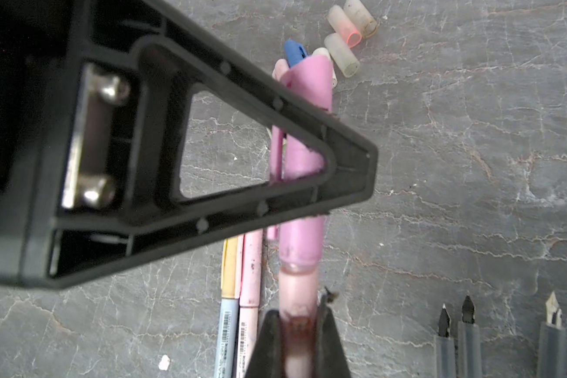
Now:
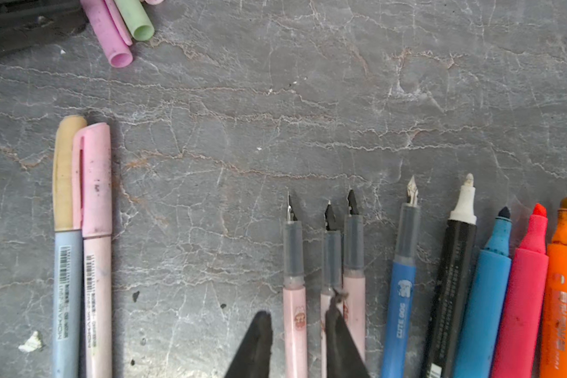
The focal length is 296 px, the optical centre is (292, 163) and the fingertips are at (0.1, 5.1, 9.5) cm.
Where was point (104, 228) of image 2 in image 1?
[254, 300]
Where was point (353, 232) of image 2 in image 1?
[469, 342]
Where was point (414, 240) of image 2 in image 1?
[560, 369]
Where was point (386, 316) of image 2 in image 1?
out of view
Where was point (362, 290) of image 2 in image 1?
out of view
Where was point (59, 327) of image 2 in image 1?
out of view
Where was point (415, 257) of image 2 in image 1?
out of view
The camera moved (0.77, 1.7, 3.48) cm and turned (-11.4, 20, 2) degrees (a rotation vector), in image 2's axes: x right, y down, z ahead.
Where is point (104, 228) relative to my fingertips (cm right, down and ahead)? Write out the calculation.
Same point in image 1: (254, 300)
Lens distortion: small
Corrected for the turn = (254, 300) rotated by (11.4, -20, -2) degrees = (150, 247)
Parallax in x = 150 - 104 = 46 px
Pixels from centre = 150 - 292 = -142 px
Depth = (focal length * move right - pixels from centre * move ahead) / parallax = (296 * 0.77 - (-142) * 3.48) / 46 = (227.92 - (-494.16)) / 46 = 722.08 / 46 = 15.7 cm
Right of the camera ≈ -10.1 cm
Down from the camera ≈ 3.3 cm
From the fingertips = (right, down, depth) - fingertips = (-10.1, 3.3, 15.7) - (0.1, 5.1, 9.5) = (-10.2, -1.8, 6.2) cm
Is that point where the fingertips would close? no
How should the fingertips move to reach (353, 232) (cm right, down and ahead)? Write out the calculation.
Same point in image 1: (469, 342)
Lens distortion: small, but non-square pixels can throw off triangulation
Depth ≈ 16.2 cm
Right of the camera ≈ 3.4 cm
Down from the camera ≈ 3.5 cm
From the fingertips = (right, down, depth) - fingertips = (3.4, 3.5, 16.2) - (0.1, 5.1, 9.5) = (3.3, -1.6, 6.7) cm
Is that point where the fingertips would close? no
